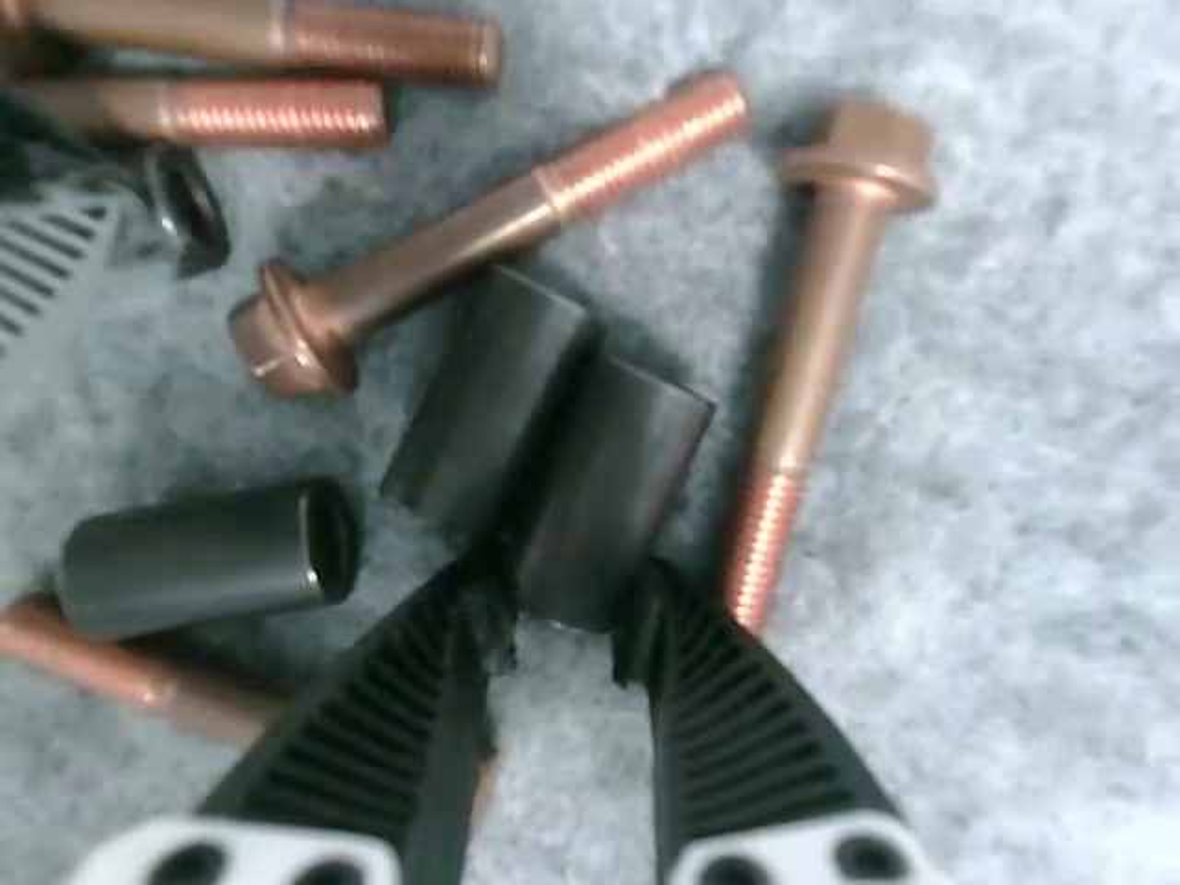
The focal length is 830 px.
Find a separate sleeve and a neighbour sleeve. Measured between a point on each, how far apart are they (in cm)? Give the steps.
Separate sleeve: pixel (205, 550), depth ≈ 11.5 cm
Neighbour sleeve: pixel (483, 412), depth ≈ 11.4 cm
Gap across the image ≈ 4.3 cm
Depth gap = 11.5 − 11.4 = 0.1 cm
Straight-line distance = √(gap across the image² + depth gap²) = √(4.3² + 0.1²) = 4.3 cm
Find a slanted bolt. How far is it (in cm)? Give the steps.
Location: (500, 207)
Opposite edges: (243, 354), (690, 162)
Apparent size = √((690 − 243)² + (354 − 162)²) = 486 px
Real size ≈ 6.8 cm
Depth = focal length × real size / apparent size = 830 × 6.8 / 486 = 11.6 cm
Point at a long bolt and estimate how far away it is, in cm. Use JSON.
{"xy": [821, 353], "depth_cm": 11.7}
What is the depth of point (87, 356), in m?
0.128
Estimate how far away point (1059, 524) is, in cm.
12.7
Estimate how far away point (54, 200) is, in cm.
11.4
